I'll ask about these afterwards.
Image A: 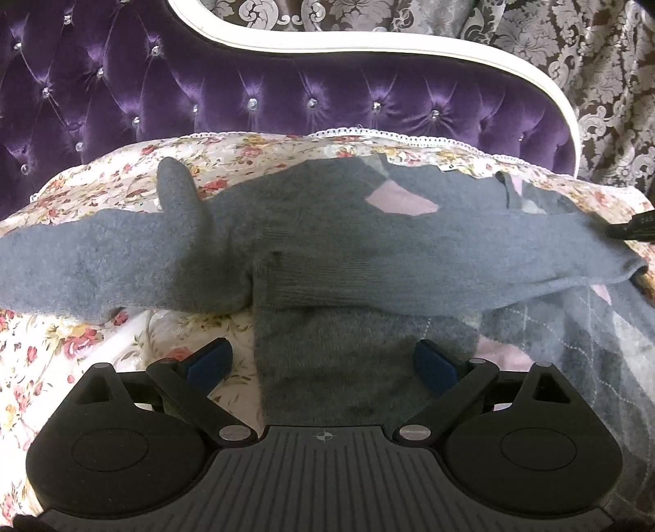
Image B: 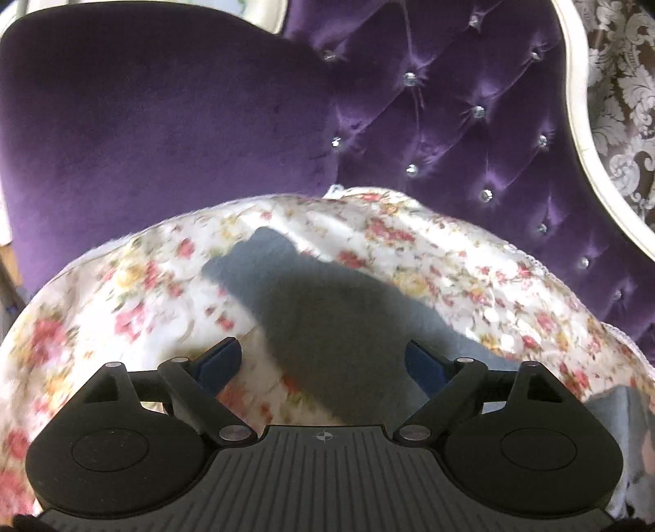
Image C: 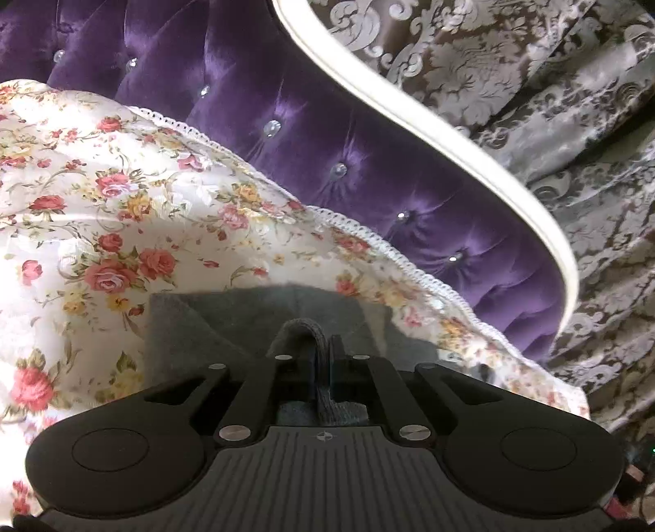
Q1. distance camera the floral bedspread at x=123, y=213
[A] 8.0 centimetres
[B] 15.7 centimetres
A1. B

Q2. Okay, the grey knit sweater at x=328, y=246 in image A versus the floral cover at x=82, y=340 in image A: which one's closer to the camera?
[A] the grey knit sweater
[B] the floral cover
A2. B

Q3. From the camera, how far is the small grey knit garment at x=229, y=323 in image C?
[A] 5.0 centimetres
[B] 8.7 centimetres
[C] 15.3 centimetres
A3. C

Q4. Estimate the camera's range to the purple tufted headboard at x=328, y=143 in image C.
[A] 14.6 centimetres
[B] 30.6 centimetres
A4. B

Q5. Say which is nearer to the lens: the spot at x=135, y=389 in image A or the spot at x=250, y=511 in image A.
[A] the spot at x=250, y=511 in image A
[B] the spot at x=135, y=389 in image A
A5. A

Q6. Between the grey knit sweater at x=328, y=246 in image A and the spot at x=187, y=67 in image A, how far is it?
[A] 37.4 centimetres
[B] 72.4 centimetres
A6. A

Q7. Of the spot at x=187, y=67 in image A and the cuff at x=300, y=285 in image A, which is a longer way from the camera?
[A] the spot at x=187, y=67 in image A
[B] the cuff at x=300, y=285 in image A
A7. A

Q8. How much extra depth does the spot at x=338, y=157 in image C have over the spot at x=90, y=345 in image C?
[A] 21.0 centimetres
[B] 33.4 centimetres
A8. A

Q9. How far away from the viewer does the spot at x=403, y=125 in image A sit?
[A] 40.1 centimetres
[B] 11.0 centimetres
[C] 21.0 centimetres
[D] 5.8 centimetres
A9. A

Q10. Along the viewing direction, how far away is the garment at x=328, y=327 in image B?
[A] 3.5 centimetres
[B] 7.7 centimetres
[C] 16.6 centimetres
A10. C

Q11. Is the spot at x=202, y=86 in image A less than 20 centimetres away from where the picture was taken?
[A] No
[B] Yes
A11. A

